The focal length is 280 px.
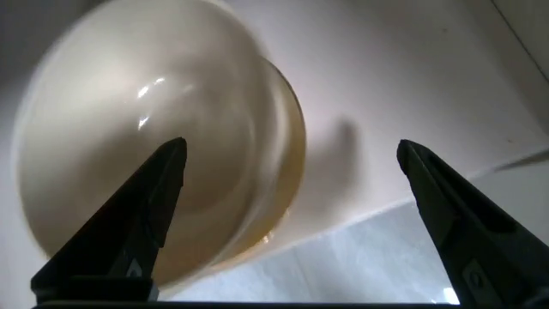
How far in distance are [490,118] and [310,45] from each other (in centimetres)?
27.9

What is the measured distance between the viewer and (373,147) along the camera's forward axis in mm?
413

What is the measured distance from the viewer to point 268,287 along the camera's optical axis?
0.550m

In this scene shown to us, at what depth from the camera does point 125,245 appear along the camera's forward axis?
0.085 metres

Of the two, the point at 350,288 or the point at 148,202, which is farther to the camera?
the point at 350,288

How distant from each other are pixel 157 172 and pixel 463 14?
477mm

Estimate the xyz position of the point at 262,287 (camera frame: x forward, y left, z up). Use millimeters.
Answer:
(553, 20, -263)

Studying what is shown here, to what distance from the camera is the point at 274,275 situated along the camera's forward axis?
0.549 metres

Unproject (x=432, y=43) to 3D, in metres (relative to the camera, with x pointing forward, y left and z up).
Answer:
(0.406, -0.233, 0.161)

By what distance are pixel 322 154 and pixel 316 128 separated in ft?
0.140

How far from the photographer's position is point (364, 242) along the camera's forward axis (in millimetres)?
513

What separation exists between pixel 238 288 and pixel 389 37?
528 mm

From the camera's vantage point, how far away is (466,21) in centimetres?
39.9

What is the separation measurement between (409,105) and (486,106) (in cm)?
10.4

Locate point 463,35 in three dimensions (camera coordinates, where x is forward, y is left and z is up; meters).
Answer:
(0.399, -0.273, 0.169)

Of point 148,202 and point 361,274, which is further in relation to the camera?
point 361,274

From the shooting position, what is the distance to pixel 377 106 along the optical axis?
420mm

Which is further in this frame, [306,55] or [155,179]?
[306,55]

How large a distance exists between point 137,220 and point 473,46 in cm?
48.2

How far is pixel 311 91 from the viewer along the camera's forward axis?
44.0cm

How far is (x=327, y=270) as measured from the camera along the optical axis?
0.525 meters
